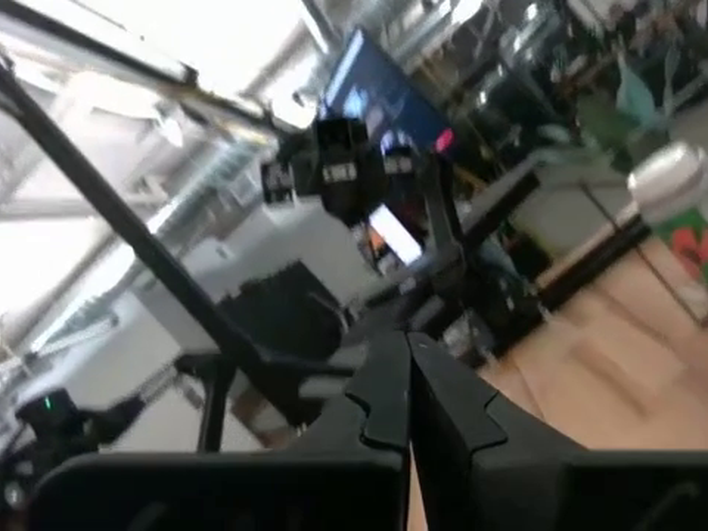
- Compared with pixel <83, 356>, is pixel <16, 223> farther from the camera?
- No
- what depth is pixel <248, 27> at
Round it.
- Approximately 3.5 m
- How far apart, point to point, are pixel <418, 59> and pixel <83, 356>? Round it.
- Approximately 4.3 m
- how far is it pixel <248, 27> to pixel <301, 102>
Round it.
- Approximately 0.8 m
